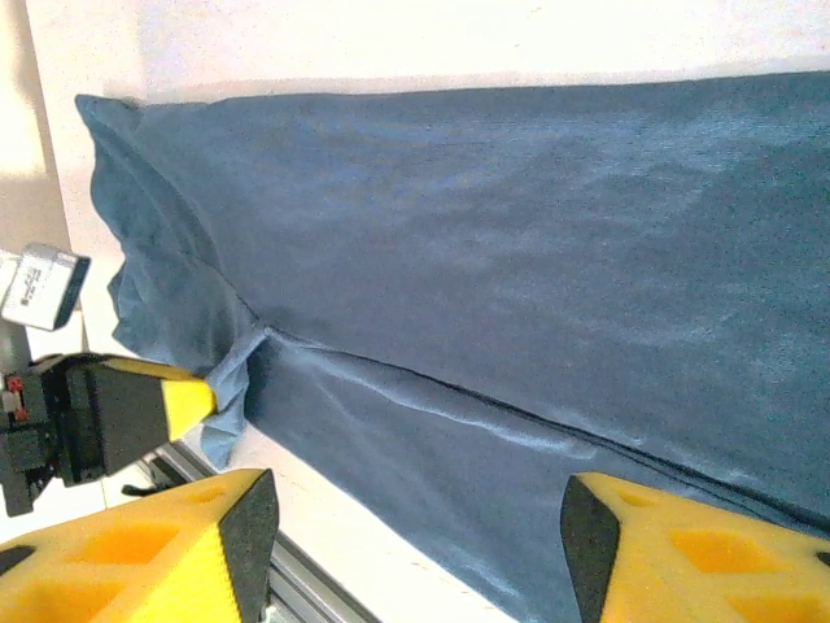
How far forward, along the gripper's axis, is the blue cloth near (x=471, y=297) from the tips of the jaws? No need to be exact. ~12 cm
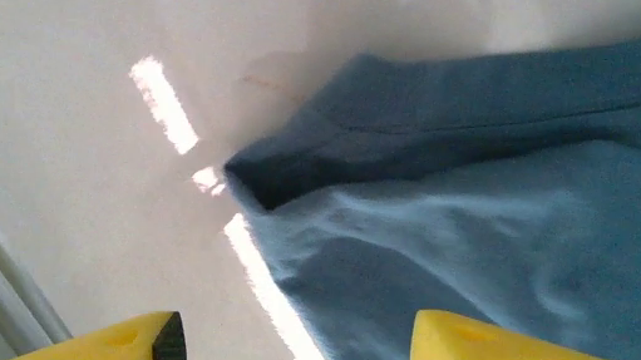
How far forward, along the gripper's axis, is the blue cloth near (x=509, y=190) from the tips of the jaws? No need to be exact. ~5 cm
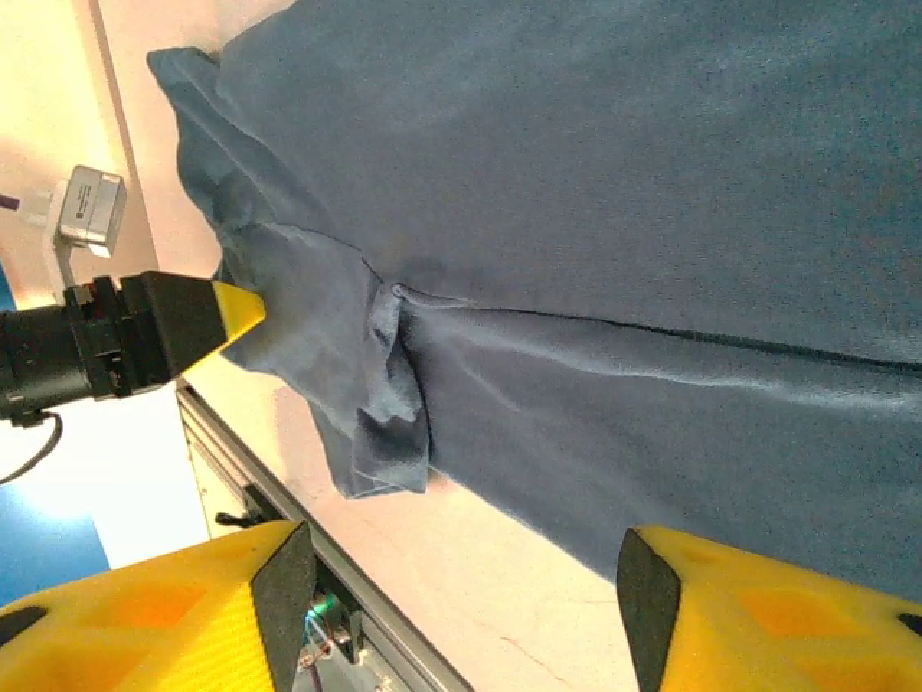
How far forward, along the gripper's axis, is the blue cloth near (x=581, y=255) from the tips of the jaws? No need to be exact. ~10 cm
